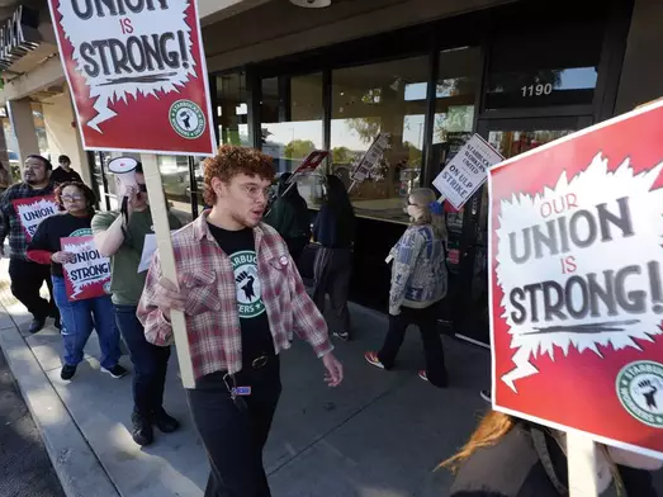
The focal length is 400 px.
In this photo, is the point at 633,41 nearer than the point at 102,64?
No

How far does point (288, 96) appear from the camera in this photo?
614 centimetres

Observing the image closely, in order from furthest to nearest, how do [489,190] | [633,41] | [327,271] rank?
1. [327,271]
2. [633,41]
3. [489,190]

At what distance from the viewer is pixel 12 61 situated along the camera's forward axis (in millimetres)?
6702

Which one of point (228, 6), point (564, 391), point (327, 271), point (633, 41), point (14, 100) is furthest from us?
point (14, 100)

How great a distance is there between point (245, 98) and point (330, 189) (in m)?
3.45

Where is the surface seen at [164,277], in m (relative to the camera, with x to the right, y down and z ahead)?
(-0.64, 0.11, 1.56)

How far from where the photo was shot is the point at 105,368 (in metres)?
3.81

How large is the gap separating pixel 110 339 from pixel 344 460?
239 centimetres

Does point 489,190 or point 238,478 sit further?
point 238,478

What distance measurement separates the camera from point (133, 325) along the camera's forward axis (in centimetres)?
263

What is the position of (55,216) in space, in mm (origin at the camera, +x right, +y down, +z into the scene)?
(-2451, -288, 3643)

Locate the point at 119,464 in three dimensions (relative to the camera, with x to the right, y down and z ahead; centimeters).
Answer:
(-140, 143, 270)

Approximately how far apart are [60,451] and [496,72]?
469cm

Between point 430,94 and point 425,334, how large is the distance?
2605 millimetres

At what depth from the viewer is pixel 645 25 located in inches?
106

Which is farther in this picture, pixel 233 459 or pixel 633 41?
pixel 633 41

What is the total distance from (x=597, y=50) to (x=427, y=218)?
74.5 inches

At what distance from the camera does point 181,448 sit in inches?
112

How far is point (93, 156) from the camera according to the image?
38.2ft

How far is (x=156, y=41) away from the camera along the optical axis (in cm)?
152

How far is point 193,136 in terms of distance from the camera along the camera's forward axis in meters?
1.58

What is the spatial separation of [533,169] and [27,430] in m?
4.04
